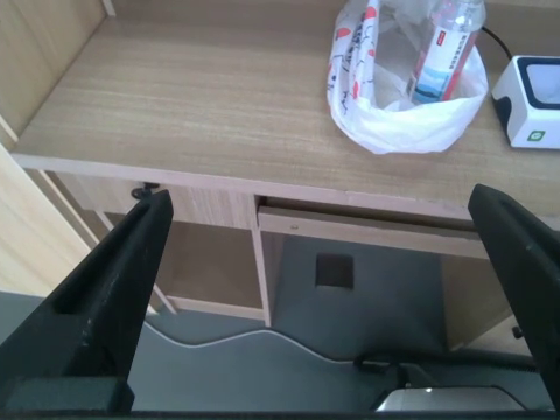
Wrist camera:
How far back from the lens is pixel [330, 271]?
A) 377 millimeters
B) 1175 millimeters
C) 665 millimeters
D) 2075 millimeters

B

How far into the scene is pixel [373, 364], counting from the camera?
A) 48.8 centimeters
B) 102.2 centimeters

B

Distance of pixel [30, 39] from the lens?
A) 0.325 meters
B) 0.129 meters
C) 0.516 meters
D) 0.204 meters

C

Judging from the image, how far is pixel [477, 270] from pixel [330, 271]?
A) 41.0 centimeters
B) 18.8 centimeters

A

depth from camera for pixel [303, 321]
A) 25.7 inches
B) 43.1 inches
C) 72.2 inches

B

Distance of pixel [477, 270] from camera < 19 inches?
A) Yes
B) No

B

